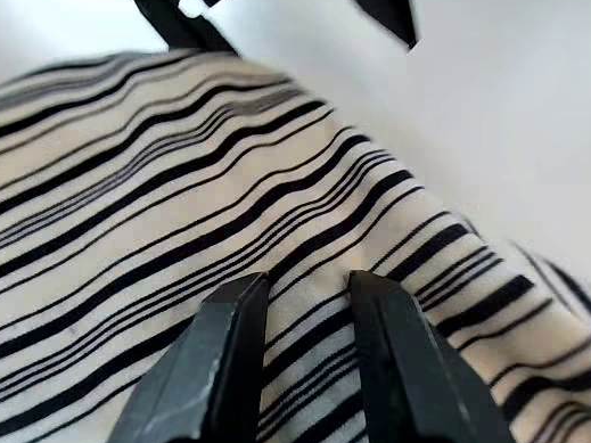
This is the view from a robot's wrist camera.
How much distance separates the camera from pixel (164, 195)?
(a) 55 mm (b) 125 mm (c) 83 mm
b
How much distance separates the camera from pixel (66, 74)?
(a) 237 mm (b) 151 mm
b
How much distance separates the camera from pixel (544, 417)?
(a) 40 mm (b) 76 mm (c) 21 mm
b
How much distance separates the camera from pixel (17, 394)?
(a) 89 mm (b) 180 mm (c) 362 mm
a
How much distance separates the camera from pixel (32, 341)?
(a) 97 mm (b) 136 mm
a
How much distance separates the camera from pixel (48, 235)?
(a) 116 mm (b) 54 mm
a
